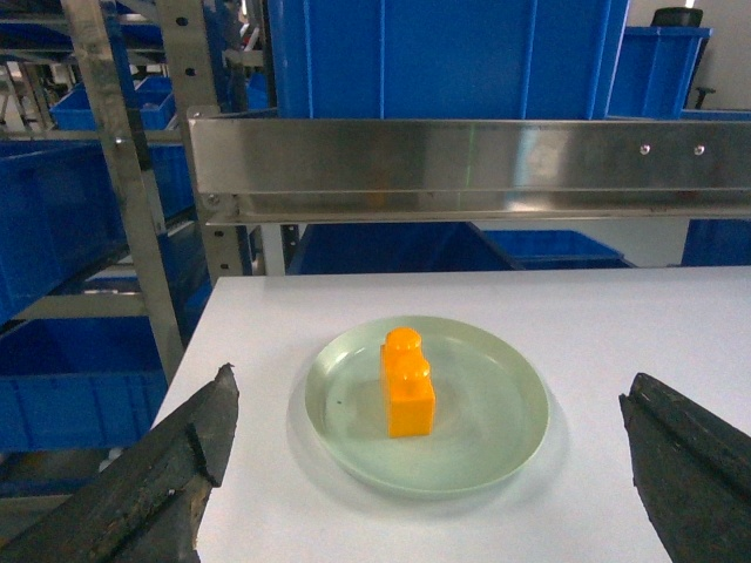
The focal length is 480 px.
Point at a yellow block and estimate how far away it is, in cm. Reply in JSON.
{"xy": [406, 384], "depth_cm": 31.9}
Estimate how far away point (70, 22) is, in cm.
48.3
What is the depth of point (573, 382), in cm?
39.3
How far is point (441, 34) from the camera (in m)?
0.416
